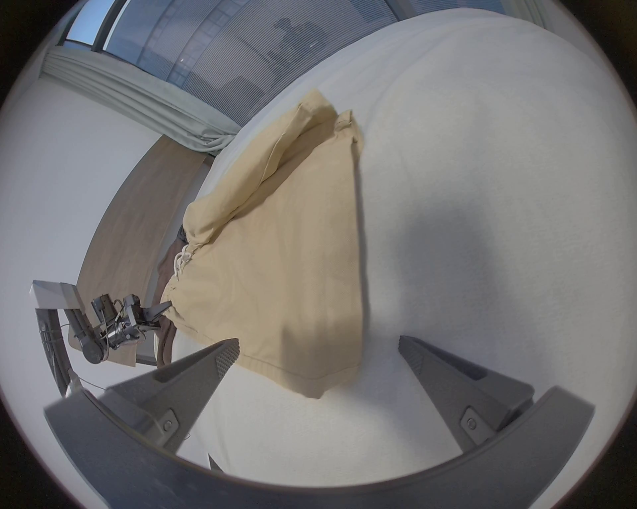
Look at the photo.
Question: Which is farther out, the spot at (228, 264) or the spot at (446, 321)? Tell me briefly.
Answer: My answer is the spot at (228, 264).

Question: whats closer to the camera the spot at (431, 295) or the spot at (284, 177)
Tell me briefly.
Answer: Pretty sure it's the spot at (431, 295).

Question: How far away does the spot at (413, 297) sit from the point where this was shot? Round it. Tell me briefly.
Answer: It's about 8 cm away.

Question: If I'm looking through this camera, how far away is the spot at (250, 260)? Round it. Tell me briefly.
Answer: Somewhere near 17 cm.

Question: If I'm looking through this camera, how far away is the spot at (320, 137)? Round it. Tell me briefly.
Answer: 18 cm or so.

